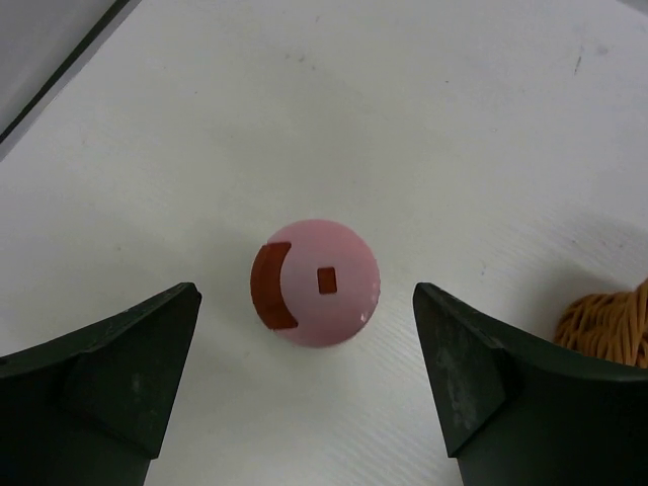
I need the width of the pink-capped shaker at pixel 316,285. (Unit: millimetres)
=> roughly 46 millimetres
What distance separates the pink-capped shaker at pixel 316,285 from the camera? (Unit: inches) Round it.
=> roughly 5 inches
